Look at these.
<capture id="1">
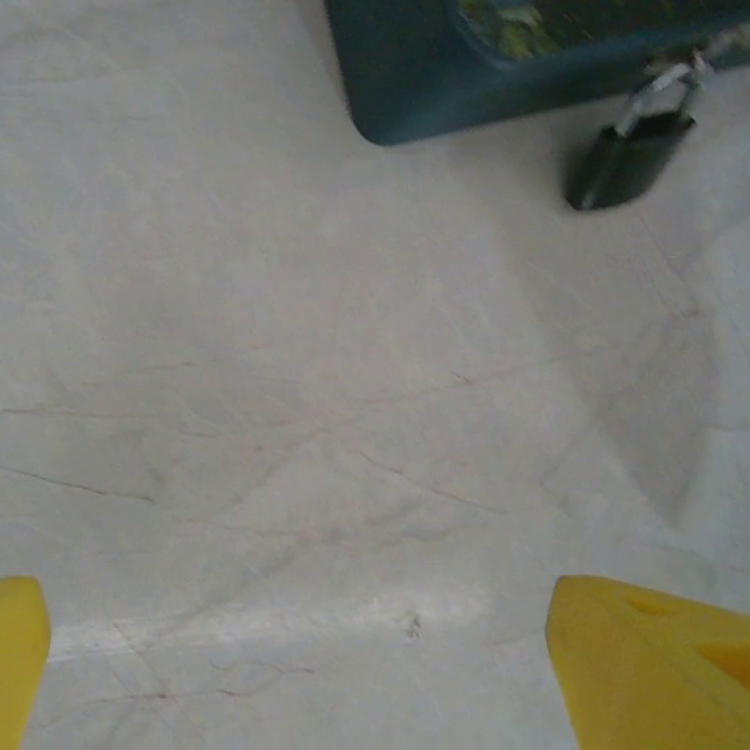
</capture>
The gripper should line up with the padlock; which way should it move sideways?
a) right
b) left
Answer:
a
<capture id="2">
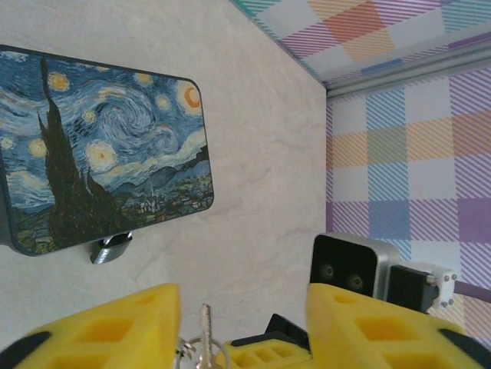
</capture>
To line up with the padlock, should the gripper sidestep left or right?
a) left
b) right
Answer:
a
